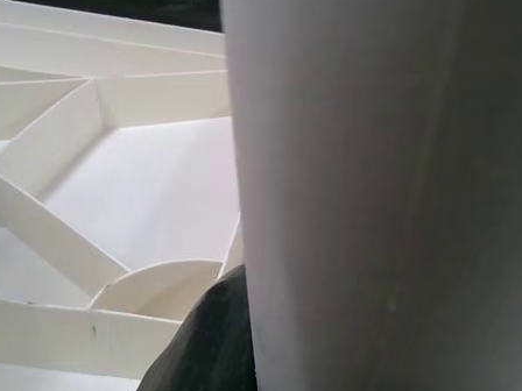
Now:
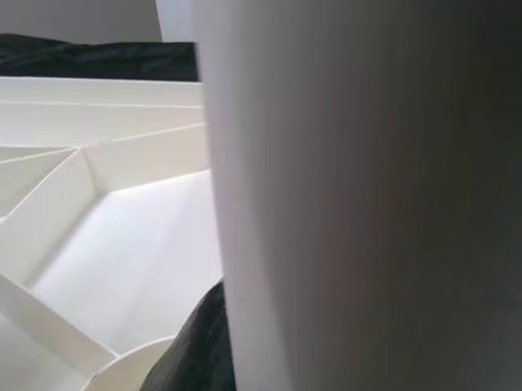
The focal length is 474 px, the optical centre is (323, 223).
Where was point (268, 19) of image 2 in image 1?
out of view
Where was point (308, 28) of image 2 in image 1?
out of view
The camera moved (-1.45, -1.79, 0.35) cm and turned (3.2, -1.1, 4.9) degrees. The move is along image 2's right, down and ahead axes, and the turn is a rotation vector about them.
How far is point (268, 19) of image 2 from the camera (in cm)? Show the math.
Same point in image 1: out of view, so can't triangulate
Estimated depth ≈ 4.8 cm
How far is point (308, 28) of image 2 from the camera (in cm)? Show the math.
Same point in image 1: out of view, so can't triangulate
Estimated depth ≈ 4.6 cm
